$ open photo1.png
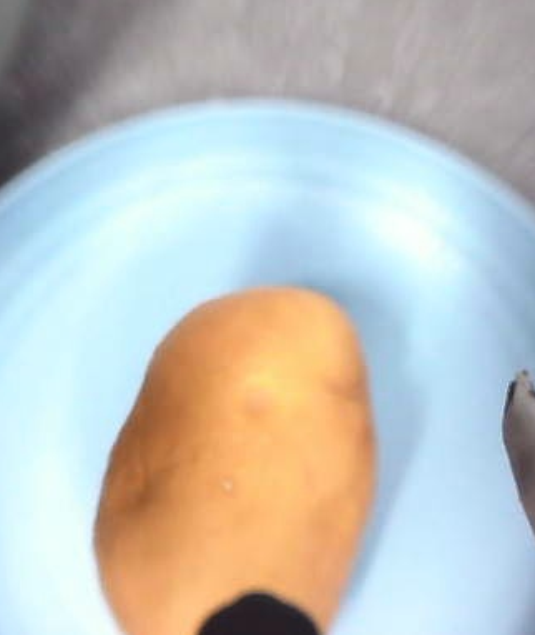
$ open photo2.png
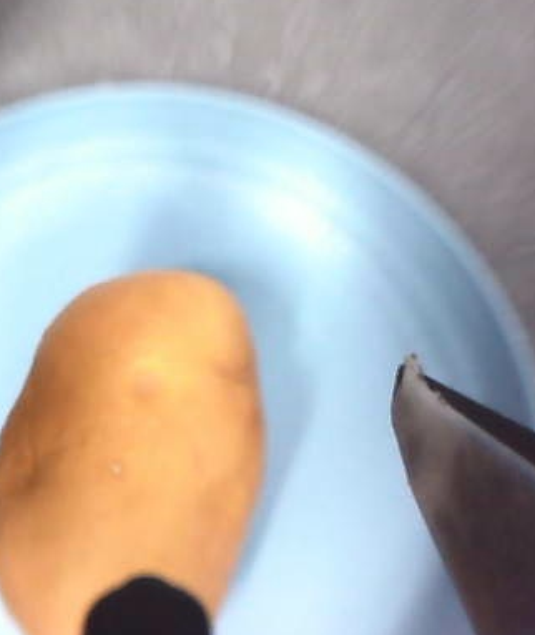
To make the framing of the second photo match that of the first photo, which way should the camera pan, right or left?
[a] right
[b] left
[b] left

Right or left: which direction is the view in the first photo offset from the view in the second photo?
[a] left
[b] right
[a] left

